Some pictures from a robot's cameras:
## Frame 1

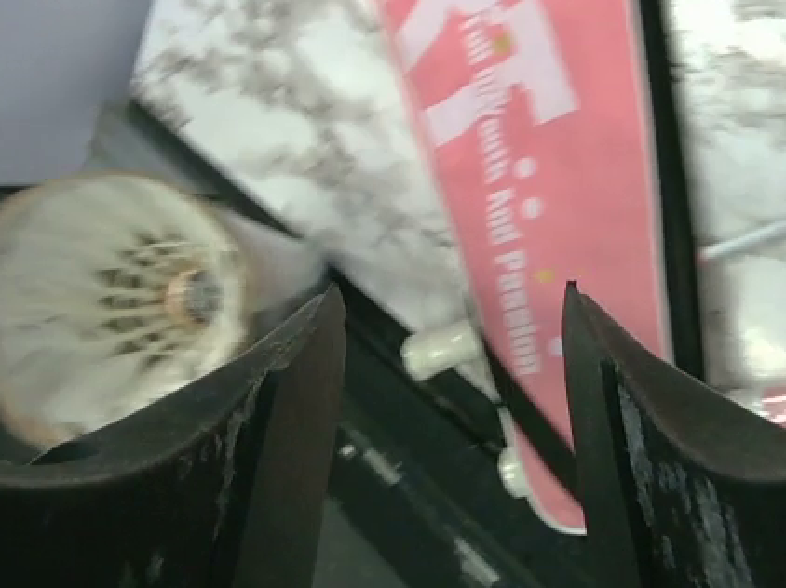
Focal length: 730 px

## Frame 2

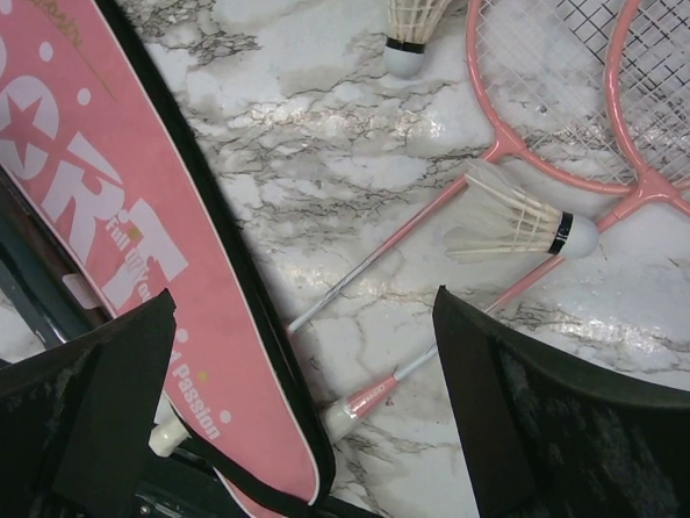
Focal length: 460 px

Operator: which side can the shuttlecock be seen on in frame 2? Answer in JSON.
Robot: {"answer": "right"}
